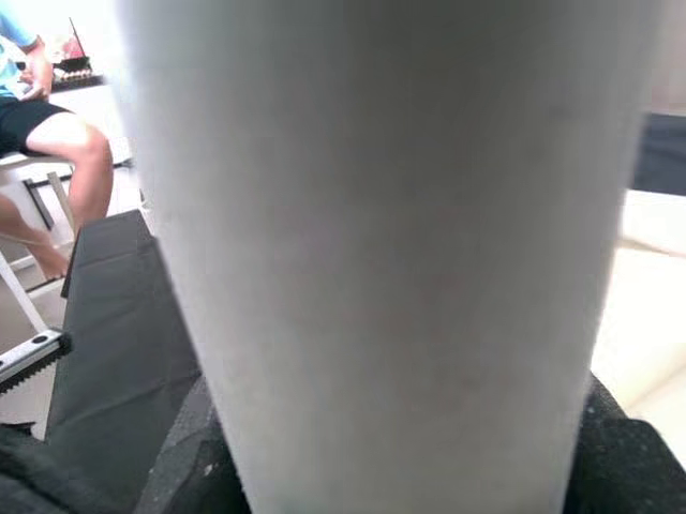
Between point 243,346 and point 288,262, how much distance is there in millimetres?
14

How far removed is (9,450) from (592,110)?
193 mm

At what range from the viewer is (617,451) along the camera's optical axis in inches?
2.41

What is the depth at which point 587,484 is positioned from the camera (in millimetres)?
61

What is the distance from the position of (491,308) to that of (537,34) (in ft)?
0.091

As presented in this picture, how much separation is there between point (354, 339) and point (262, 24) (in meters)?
0.034

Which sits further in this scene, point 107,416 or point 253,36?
point 107,416

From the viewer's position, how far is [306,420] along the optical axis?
0.056m

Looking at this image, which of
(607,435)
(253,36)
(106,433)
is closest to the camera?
(253,36)

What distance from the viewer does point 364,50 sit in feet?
0.128

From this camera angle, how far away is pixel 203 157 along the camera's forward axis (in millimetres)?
45

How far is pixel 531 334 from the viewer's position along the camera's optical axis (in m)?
0.051

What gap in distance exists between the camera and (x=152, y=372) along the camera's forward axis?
1.034 feet

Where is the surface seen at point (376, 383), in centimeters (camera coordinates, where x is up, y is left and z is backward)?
(-1.6, -0.4, -5.2)

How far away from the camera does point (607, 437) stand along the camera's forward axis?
0.206 feet

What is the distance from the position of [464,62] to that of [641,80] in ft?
0.065

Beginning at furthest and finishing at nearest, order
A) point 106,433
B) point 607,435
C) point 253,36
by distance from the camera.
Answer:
point 106,433
point 607,435
point 253,36

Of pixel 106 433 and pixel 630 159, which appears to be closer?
pixel 630 159

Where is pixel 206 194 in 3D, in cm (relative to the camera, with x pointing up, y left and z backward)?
(0.6, 1.5, -4.6)

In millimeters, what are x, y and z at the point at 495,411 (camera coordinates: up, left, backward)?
(-20, -19, -55)

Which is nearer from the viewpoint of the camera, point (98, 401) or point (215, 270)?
point (215, 270)

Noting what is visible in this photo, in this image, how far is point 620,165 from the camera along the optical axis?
0.153 ft

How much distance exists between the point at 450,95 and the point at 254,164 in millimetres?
20
